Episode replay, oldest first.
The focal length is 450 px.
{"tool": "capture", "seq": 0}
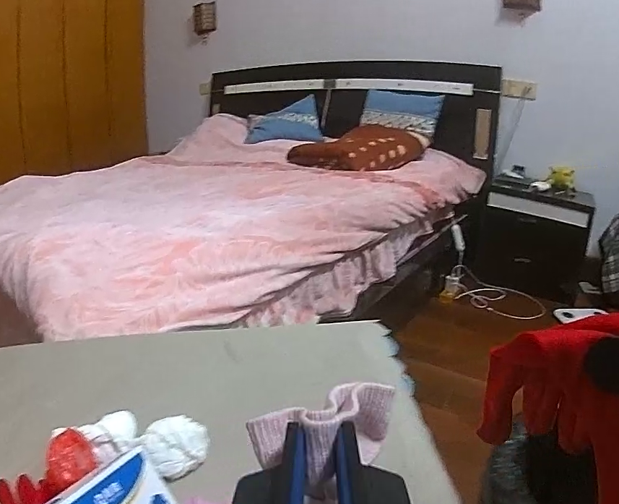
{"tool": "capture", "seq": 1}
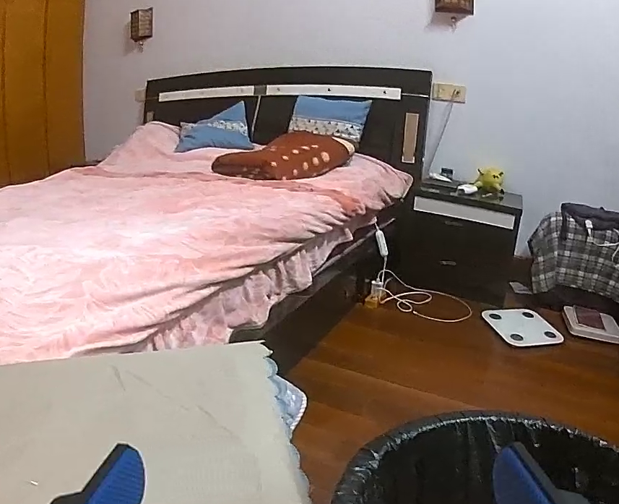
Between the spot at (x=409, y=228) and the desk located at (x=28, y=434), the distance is 180 centimeters.
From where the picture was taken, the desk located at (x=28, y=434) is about 38 centimeters away.
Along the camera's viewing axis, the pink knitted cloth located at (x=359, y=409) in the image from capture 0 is 12 centimeters out.
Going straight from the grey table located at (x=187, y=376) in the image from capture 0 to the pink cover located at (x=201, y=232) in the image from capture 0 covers 50 centimeters.
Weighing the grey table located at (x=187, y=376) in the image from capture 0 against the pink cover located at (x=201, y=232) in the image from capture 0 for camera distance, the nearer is the grey table.
